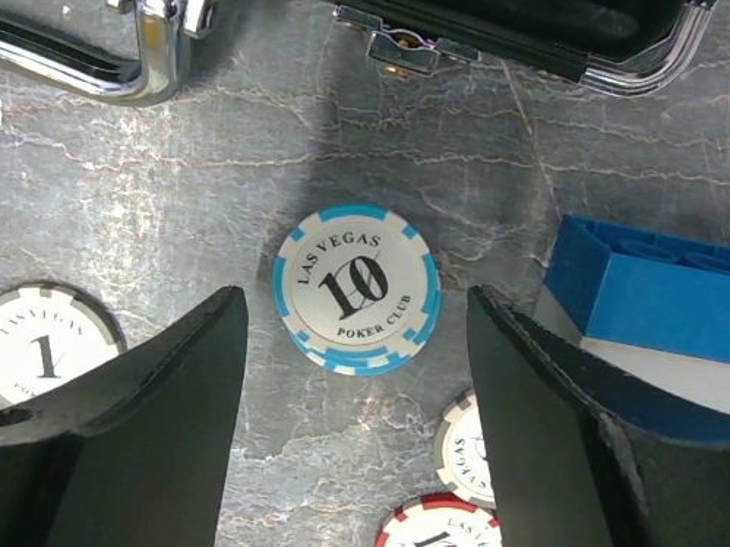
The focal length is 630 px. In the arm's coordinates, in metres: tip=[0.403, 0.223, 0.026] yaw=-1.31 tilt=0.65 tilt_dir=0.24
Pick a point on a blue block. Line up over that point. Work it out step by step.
Blue block: at (656, 290)
Spot straight below the gripper: (357, 288)
Offset right in the picture: about 0.062 m
Offset up in the picture: about 0.007 m
Picture right, in the arm's axes = (cos(yaw), sin(yaw)) = (cos(-1.31), sin(-1.31)) = (0.258, -0.966)
Picture up, in the arm's axes = (-sin(yaw), cos(yaw)) = (0.966, 0.258)
Move = offset right * picture right + offset up * picture up = 0.062 * (0.258, -0.966) + 0.007 * (0.966, 0.258) = (0.023, -0.058) m
New position = tip + move = (0.403, 0.223) + (0.023, -0.058) = (0.426, 0.165) m
Length of the move = sqrt(0.023^2 + (-0.058)^2) = 0.062 m
Lined up to begin with (within 0.02 m)? 0.062 >= 0.02, so no
